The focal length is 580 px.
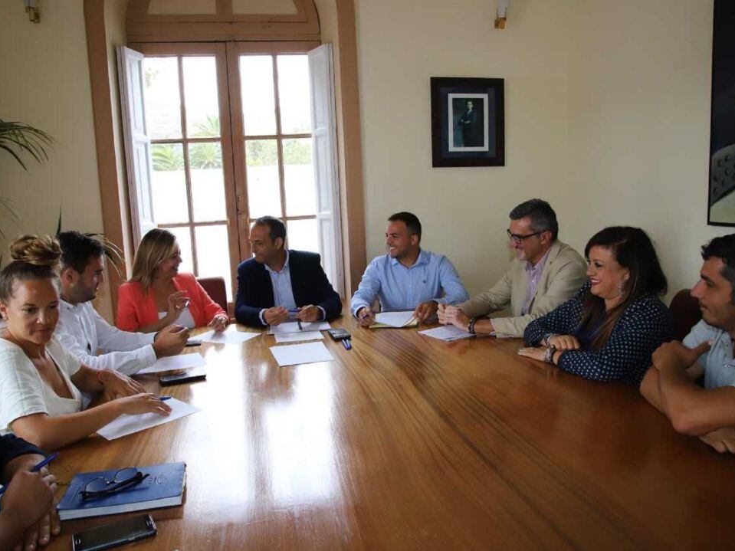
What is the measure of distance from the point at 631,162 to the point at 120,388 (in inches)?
119

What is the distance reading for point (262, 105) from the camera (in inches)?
161

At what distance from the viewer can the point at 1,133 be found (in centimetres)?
324

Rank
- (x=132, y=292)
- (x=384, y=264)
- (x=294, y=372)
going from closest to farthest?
1. (x=294, y=372)
2. (x=132, y=292)
3. (x=384, y=264)

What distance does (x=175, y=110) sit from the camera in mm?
3998

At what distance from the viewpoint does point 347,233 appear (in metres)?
3.93

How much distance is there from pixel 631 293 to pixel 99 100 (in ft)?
10.4

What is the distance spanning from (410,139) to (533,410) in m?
2.64

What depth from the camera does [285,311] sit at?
2812 mm

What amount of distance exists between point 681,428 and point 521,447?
383mm

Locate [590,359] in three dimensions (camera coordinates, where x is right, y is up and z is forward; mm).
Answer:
(717, -269, 1880)

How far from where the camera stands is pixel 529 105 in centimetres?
407

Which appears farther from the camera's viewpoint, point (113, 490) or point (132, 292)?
point (132, 292)

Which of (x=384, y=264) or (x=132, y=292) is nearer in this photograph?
(x=132, y=292)

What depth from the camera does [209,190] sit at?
4.09 m

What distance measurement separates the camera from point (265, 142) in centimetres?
412

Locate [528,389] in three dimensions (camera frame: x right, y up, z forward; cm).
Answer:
(50, -35, 181)

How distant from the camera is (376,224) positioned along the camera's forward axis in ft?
13.0

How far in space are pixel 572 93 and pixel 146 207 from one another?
9.88ft

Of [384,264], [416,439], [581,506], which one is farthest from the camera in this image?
[384,264]

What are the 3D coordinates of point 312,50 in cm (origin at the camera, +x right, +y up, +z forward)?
(-37, 152, 394)

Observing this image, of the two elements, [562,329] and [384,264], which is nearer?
[562,329]

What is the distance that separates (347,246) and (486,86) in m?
1.43
